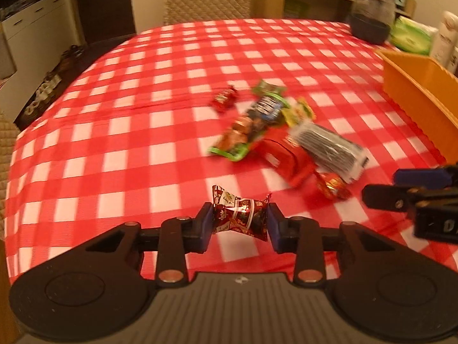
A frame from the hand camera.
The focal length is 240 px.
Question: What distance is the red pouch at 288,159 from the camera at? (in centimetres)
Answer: From where the picture was taken, the red pouch at 288,159 is about 21.6 cm away.

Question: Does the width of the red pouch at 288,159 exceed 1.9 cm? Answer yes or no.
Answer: Yes

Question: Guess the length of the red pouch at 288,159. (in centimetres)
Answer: End to end, the red pouch at 288,159 spans about 5.8 cm.

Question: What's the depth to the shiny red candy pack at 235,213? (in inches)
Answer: The shiny red candy pack at 235,213 is at a depth of 5.6 in.

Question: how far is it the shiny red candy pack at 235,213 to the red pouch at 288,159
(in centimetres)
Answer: The segment joining the shiny red candy pack at 235,213 and the red pouch at 288,159 has a length of 9.4 cm.

